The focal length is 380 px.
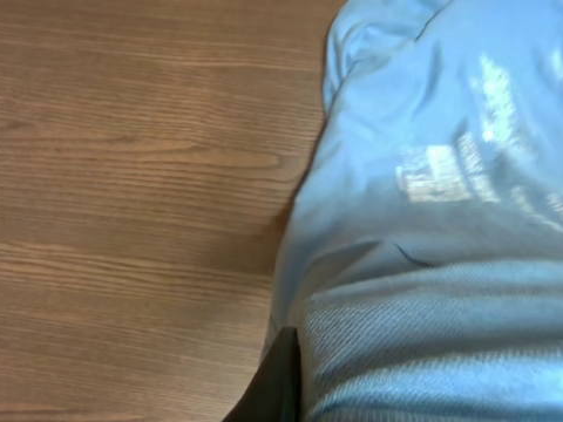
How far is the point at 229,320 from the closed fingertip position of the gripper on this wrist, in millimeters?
320

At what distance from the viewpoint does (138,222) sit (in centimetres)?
40.1

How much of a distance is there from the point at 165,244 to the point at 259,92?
0.599ft

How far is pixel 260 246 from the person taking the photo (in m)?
0.395

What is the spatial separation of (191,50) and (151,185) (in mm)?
142

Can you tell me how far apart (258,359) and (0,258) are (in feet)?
0.925

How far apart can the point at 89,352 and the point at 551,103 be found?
52.5cm

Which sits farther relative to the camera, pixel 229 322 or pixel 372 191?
pixel 229 322

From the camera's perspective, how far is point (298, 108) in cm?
38.9

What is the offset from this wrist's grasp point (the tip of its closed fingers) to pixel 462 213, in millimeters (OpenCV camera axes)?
(158, -31, 238)

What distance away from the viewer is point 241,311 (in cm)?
39.8

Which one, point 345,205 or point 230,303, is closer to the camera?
point 345,205

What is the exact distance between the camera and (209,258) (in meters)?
0.398

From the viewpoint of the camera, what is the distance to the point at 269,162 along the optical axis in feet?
1.287

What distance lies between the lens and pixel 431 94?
0.354m

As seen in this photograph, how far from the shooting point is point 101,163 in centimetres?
40.1

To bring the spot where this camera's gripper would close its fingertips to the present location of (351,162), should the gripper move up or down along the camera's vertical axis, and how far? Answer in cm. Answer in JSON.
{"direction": "up", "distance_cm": 8.1}

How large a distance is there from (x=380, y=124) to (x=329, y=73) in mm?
78

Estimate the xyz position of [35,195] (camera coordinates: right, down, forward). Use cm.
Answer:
(-24.8, -1.6, 40.6)

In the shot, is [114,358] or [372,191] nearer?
[372,191]

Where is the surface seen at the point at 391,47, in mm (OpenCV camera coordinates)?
(107, -159, 361)

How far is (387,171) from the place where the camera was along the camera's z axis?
1.164ft

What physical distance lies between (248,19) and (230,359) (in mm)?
349

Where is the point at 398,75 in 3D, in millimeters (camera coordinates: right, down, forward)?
(112, -130, 357)

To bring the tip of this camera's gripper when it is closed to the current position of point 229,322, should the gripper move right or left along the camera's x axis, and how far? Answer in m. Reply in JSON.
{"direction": "left", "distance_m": 0.060}
